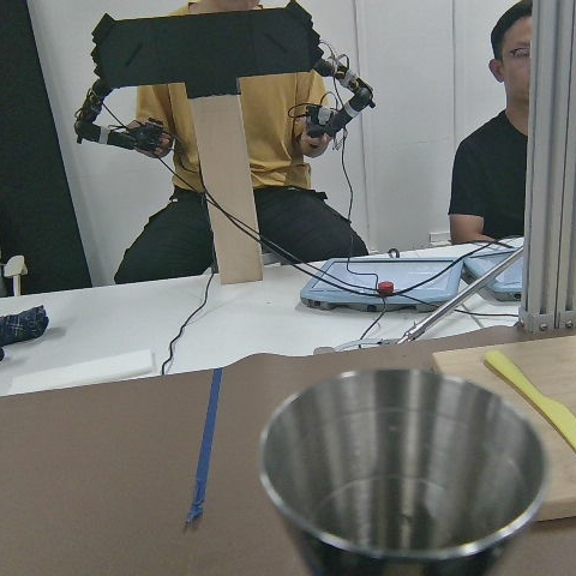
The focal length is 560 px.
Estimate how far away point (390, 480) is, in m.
0.219
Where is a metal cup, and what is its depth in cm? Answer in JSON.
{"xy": [403, 473], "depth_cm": 21.8}
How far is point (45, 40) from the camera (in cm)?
213.0
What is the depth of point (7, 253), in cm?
220.8
